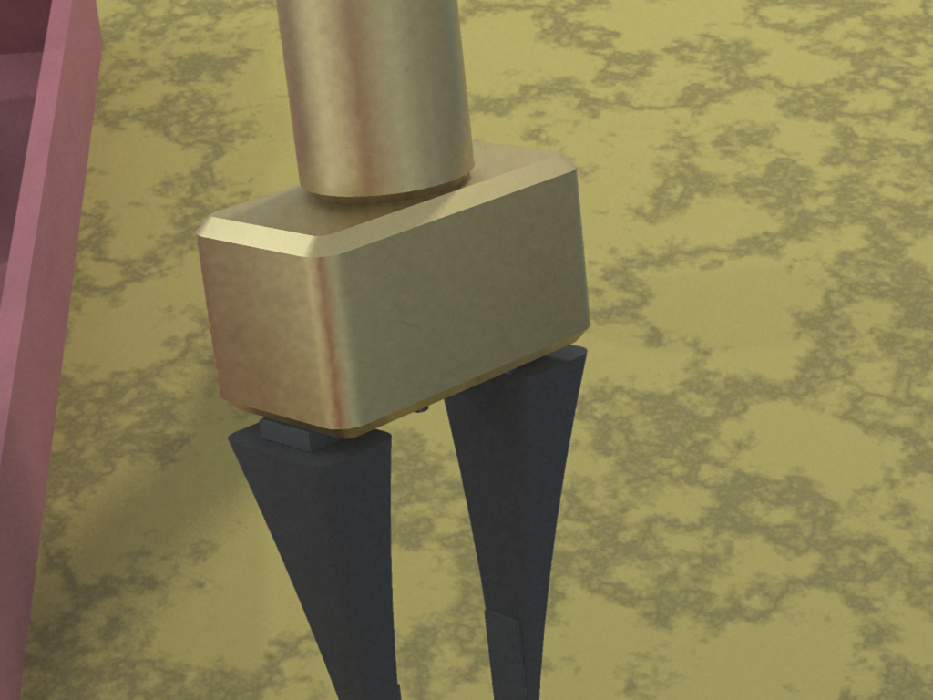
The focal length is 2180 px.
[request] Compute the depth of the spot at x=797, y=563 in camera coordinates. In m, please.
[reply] Roughly 0.885m
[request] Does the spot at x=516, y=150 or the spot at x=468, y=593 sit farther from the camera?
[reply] The spot at x=468, y=593
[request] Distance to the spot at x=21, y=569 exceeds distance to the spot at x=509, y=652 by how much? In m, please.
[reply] Roughly 0.202m
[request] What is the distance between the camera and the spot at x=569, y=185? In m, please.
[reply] Roughly 0.611m
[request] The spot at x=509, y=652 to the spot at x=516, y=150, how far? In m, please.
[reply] Roughly 0.155m
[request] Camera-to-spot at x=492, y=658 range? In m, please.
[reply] Roughly 0.671m
